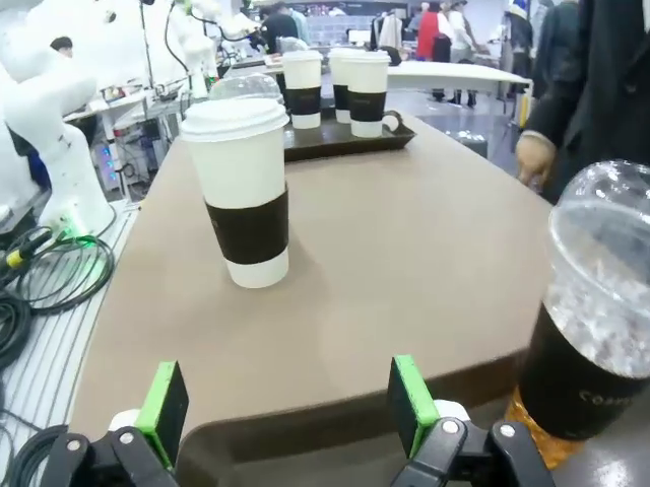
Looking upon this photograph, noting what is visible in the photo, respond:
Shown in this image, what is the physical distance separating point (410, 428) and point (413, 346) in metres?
0.15

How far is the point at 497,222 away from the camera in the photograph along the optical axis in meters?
0.39

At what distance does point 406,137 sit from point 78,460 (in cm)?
64.7

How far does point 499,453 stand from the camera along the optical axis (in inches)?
3.19

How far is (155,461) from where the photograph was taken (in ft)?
0.26

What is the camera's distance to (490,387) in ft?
0.72

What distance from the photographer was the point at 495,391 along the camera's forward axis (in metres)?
0.22

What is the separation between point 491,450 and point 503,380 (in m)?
0.16

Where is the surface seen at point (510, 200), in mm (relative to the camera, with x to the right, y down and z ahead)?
(243, -69, 422)

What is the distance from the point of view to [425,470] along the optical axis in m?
0.08

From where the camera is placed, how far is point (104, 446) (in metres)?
0.09

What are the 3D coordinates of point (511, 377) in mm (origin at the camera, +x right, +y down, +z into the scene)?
(132, 84, 220)

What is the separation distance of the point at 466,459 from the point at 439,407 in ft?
0.07

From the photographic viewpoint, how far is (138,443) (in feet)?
0.28

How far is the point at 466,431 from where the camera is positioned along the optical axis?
0.09 m

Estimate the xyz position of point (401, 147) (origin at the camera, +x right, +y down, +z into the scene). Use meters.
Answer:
(0.149, -0.190, 0.628)
